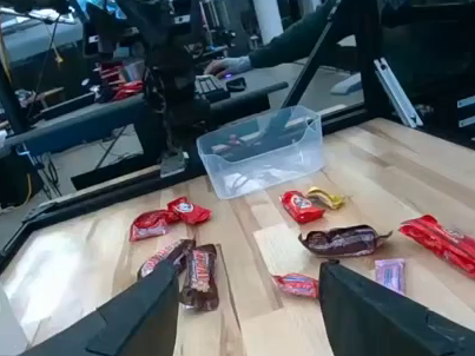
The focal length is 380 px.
Should the gripper translate right or left in the image frame to increase separation from the brown-wrapped candy located at (357,241)?
1: right
2: left
-> 2
In the wrist camera's frame, what's the left/right, up/down and forward/back translation from the brown-wrapped candy located at (357,241) to the dark brown candy located at (177,252)?
1: left 185 mm, up 20 mm, forward 81 mm
2: right 185 mm, up 20 mm, forward 81 mm
3: right 185 mm, down 20 mm, forward 81 mm
4: left 185 mm, down 20 mm, forward 81 mm
-> 4
